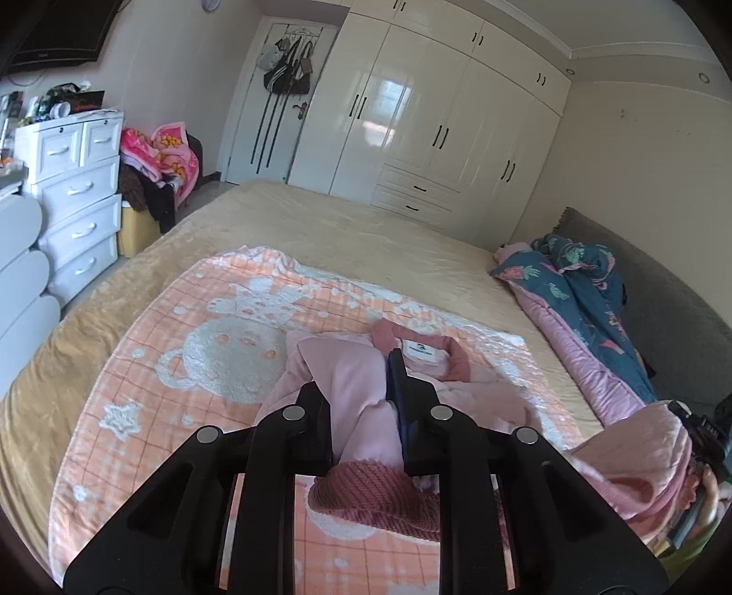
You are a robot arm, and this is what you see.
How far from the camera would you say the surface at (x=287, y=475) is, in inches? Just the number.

2.3

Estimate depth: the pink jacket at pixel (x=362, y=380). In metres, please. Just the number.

0.103

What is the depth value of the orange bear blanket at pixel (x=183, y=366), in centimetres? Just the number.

36.2

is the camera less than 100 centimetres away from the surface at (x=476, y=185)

No.

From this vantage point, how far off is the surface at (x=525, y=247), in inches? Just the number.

56.6

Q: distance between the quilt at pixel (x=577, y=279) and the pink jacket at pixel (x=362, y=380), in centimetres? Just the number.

145.8

